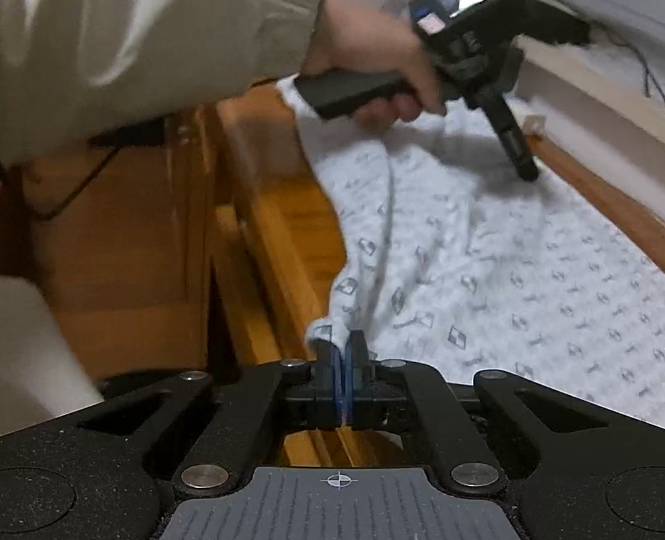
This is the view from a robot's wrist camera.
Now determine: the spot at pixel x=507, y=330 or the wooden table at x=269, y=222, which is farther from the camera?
the wooden table at x=269, y=222
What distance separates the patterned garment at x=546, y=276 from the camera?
28.1 centimeters
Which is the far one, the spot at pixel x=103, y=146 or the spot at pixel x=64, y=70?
the spot at pixel x=103, y=146
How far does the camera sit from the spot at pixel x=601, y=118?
48.6 centimeters
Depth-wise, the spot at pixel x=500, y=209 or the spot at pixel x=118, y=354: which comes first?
the spot at pixel x=500, y=209
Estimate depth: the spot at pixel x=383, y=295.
23.8 centimeters
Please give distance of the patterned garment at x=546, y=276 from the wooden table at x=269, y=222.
18.5 centimeters
